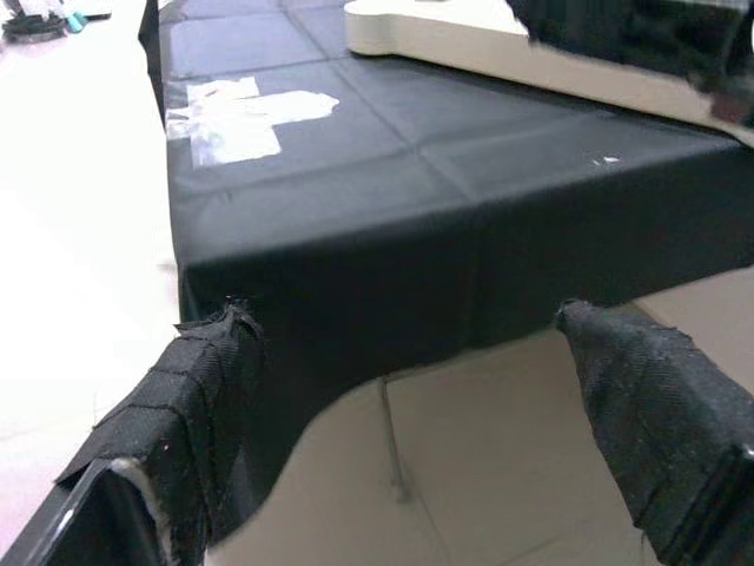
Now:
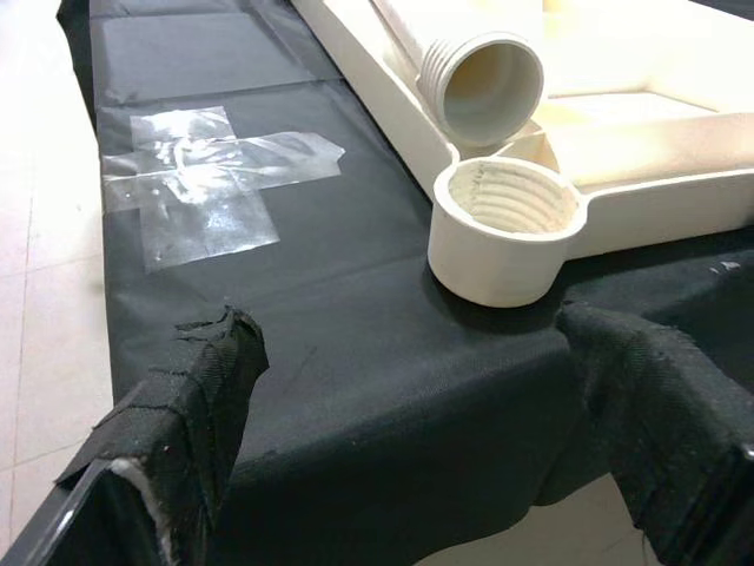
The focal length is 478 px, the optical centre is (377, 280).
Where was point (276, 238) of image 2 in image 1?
[280, 150]
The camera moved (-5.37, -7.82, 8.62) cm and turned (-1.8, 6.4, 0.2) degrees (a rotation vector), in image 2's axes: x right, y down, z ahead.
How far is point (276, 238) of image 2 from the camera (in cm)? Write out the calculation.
Match in image 1: (280, 150)
Lens distortion: small
Without the rotation = (280, 150) rotated by (1.8, -6.4, -0.2) degrees = (221, 130)
Shift in y = 130 - 238 = -108 px
Pixels from centre = 130 - 280 = -150 px
Depth = (focal length × move down - pixels from centre × move ahead) / shift = (478 × (-7.82) - (-150) × 8.62) / (-108) = (-3737.96 - (-1293)) / (-108) = -2444.96 / (-108) = 22.6 cm
